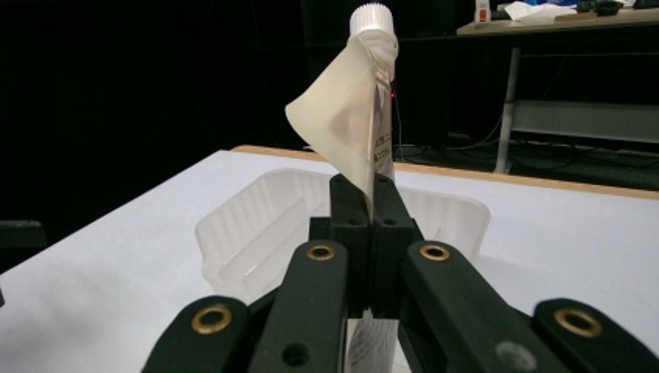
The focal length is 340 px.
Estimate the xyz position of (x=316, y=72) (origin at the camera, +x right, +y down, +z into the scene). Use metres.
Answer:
(-0.058, -0.522, 1.548)

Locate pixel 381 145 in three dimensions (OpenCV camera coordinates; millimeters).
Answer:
(16, -13, 105)

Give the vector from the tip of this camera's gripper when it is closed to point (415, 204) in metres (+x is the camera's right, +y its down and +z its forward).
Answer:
(0.071, 0.010, 0.197)

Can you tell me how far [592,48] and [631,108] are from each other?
0.30m

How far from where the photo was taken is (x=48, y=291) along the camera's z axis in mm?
398

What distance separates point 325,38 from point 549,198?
130.6 cm

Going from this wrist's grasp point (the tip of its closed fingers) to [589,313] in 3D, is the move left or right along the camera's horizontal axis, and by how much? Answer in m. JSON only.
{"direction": "right", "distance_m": 0.036}

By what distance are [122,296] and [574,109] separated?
1769 millimetres

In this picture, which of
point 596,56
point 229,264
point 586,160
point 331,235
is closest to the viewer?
point 331,235

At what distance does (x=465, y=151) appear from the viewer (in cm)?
203.6

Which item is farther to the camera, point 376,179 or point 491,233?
point 491,233

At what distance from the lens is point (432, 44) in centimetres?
110.0

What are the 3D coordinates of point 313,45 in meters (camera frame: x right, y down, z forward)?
(-0.061, -0.542, 1.303)

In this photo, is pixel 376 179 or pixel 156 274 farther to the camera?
pixel 156 274

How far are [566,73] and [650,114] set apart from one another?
35.1 centimetres

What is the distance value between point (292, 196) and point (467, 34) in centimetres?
95.3

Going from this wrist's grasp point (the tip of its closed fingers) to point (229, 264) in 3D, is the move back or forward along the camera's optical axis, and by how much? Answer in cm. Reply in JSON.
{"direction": "forward", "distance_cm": 18.5}

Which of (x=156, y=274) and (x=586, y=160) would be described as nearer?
(x=156, y=274)

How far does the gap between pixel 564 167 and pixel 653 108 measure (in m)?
0.47

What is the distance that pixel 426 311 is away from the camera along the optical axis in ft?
0.20

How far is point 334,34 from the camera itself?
1479mm

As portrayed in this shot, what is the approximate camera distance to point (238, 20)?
1.28 m

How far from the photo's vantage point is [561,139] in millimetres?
1663

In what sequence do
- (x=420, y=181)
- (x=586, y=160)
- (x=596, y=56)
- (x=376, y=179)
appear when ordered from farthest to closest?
1. (x=586, y=160)
2. (x=596, y=56)
3. (x=420, y=181)
4. (x=376, y=179)

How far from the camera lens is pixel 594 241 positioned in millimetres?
342

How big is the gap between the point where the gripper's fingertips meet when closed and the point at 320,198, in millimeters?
252

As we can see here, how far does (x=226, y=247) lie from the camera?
1.086 ft
